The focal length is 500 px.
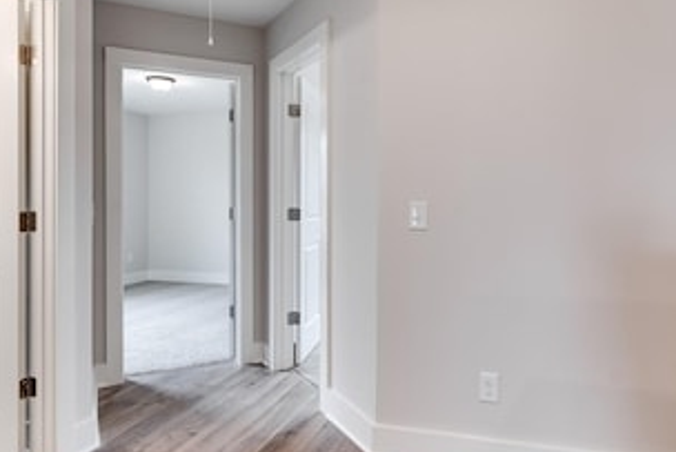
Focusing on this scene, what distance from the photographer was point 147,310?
5613mm

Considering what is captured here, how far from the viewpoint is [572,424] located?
6.73 ft

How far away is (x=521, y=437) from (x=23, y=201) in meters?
2.35

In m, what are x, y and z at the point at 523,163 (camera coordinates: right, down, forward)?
(0.79, -0.27, 2.06)

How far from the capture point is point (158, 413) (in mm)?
2895

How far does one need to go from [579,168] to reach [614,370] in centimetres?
82

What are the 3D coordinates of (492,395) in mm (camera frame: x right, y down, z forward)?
(678, 713, 2152)

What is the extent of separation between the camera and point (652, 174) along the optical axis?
6.22 ft

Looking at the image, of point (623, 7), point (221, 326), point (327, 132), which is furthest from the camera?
point (221, 326)

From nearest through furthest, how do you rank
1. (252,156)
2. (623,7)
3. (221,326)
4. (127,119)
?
(623,7), (252,156), (221,326), (127,119)

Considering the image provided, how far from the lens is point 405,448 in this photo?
2290 mm

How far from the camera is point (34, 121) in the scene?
2229 millimetres

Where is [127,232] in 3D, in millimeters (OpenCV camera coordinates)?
(-2858, 57, 7176)

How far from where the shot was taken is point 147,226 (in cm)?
741

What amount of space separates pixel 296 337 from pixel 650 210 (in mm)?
2444

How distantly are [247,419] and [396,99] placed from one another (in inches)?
73.2

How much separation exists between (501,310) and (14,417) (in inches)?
83.8

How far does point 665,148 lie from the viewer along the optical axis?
1878 mm

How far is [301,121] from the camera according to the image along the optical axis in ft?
11.5

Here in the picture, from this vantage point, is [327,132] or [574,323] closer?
[574,323]

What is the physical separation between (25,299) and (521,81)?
2316mm

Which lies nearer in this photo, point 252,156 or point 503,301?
point 503,301

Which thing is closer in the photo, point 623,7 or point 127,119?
point 623,7
